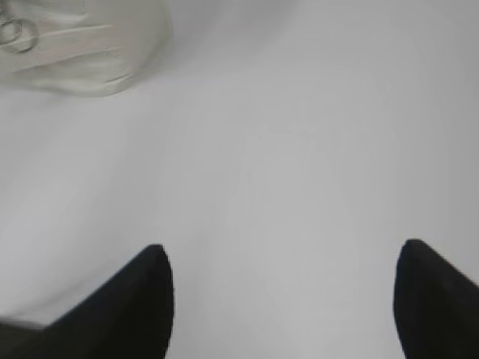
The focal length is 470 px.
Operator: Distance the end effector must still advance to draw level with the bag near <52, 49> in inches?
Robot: 12.7 inches
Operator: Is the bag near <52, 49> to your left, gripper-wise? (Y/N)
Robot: Y
